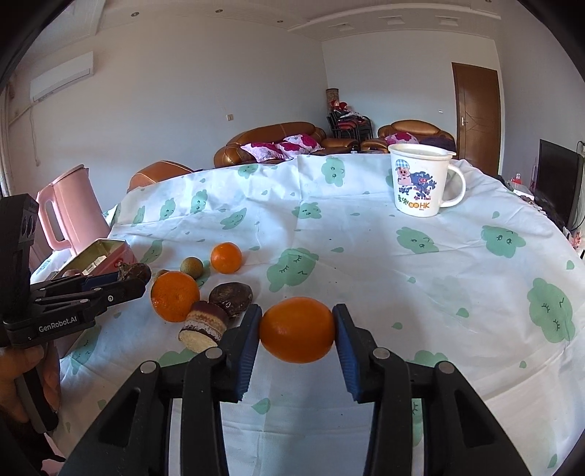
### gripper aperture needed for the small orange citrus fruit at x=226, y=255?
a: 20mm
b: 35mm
b

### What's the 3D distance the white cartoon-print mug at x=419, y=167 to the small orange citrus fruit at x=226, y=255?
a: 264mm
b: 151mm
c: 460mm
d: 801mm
a

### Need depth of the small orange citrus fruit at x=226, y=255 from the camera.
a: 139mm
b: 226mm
b

